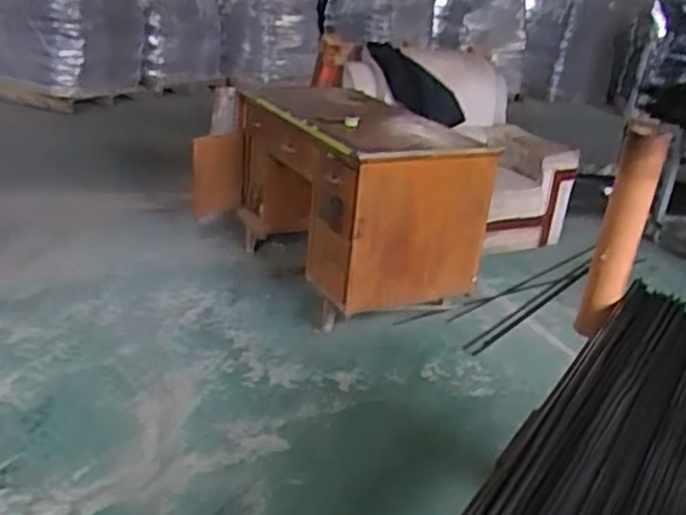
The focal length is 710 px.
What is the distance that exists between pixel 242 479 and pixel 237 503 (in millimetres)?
98

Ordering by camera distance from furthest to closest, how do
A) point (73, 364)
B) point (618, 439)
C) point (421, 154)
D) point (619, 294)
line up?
point (421, 154), point (73, 364), point (619, 294), point (618, 439)

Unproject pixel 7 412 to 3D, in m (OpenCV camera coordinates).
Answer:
(-0.972, 0.449, 2.090)

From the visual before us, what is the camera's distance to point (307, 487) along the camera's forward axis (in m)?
1.958

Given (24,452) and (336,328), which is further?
(336,328)

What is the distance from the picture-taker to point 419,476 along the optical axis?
2103mm

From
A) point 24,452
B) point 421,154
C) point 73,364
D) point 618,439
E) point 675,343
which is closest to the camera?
point 618,439

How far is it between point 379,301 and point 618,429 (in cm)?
156.3

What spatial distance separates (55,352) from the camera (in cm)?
242.1

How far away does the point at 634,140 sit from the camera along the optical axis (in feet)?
5.308

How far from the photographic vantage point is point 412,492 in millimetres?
2021

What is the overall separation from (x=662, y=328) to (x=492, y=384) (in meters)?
1.132

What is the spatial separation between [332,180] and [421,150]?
0.367 m

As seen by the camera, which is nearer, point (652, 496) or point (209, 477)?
point (652, 496)

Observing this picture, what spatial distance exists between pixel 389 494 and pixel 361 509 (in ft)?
0.356

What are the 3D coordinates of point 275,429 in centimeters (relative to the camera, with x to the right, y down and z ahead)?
(-20.9, 52.9, 220.8)

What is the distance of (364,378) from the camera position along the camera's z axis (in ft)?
8.228

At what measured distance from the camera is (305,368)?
8.331 feet

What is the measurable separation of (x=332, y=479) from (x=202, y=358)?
712 millimetres

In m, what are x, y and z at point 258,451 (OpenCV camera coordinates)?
(-0.249, 0.567, 2.101)

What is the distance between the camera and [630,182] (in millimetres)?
1657

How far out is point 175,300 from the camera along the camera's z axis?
284.7 centimetres

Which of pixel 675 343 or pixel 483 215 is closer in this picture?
pixel 675 343
